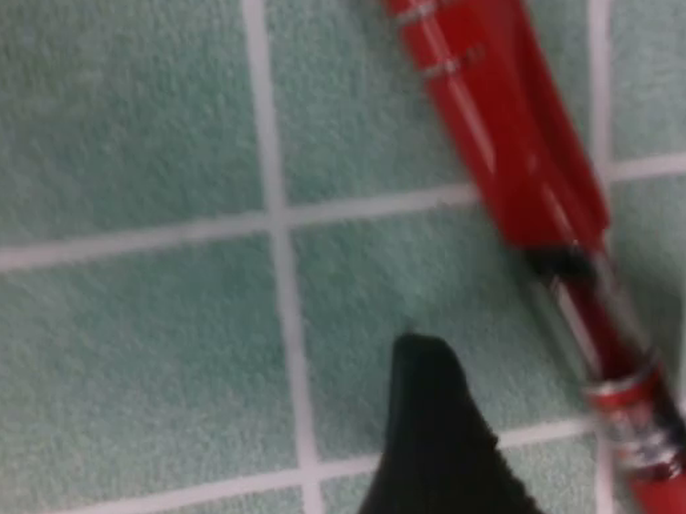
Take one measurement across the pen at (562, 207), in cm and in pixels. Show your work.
Physical size ≈ 1.3 cm
Endpoints: (503, 235), (601, 190)
Size in pixels = √((601 - 503)² + (235 - 190)²) = 108 px
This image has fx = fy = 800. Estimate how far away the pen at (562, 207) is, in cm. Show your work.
Distance = focal length · physical size / size in pixels = 800 · 1.3 / 108 = 9.6 cm
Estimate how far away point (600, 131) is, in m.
0.114
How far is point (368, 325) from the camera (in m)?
0.117
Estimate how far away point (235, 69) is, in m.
0.106
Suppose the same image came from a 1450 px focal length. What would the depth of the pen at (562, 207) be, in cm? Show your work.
Distance = focal length · physical size / size in pixels = 1450 · 1.3 / 108 = 17.5 cm
